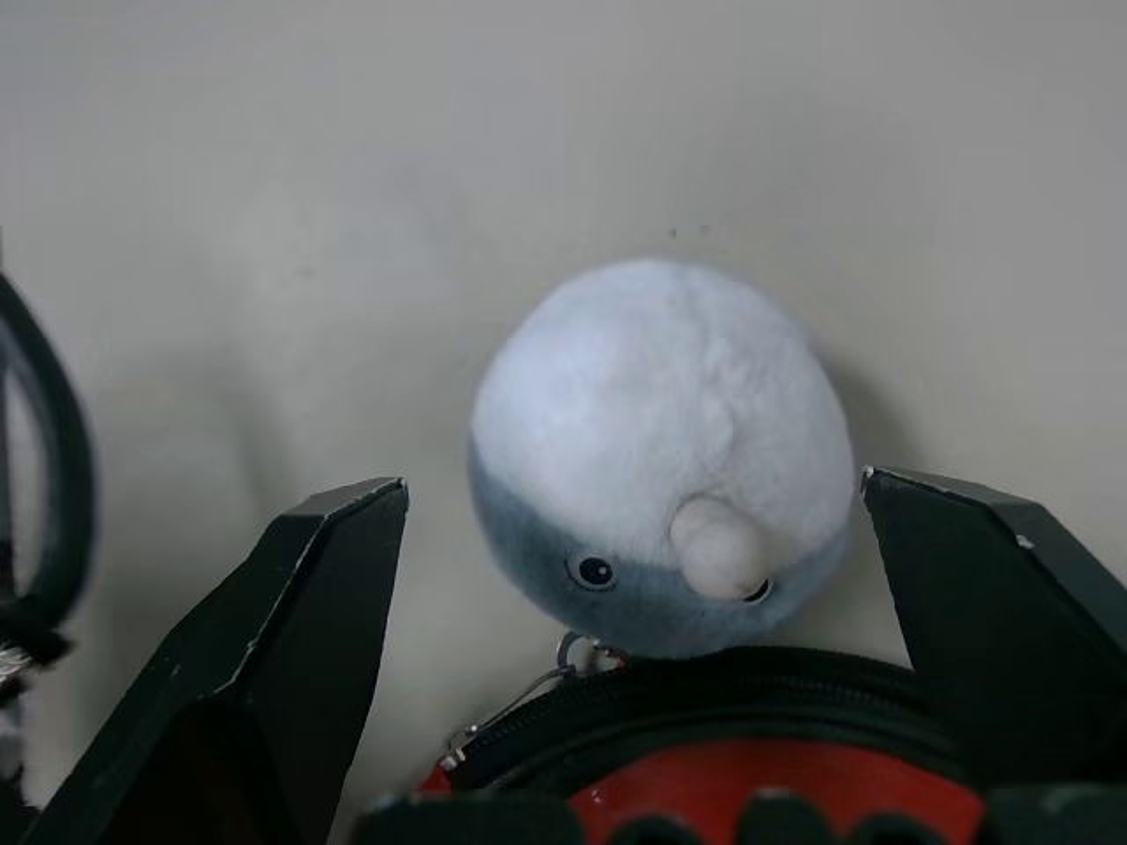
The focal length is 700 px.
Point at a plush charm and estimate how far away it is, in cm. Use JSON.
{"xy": [662, 448], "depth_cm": 11.8}
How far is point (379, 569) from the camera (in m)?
0.093
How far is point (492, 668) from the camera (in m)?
0.171
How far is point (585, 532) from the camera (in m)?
0.121
